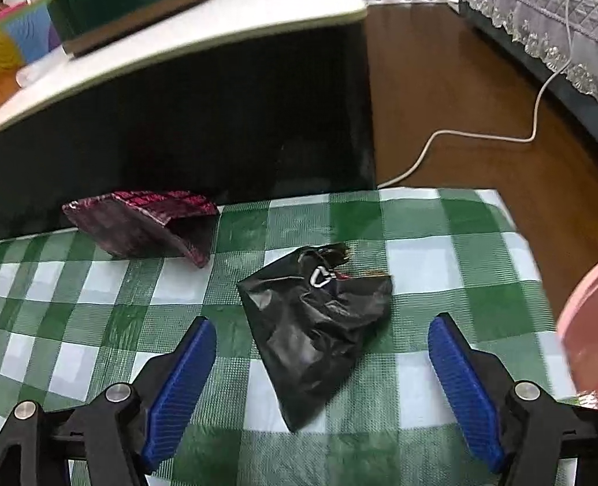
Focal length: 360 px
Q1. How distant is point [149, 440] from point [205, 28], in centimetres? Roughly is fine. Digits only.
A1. 17

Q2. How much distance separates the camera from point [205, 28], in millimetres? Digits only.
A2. 149

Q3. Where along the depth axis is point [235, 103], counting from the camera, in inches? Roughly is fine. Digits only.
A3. 6

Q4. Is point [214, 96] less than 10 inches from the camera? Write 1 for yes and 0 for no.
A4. 1

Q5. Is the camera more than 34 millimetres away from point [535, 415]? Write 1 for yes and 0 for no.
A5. 1

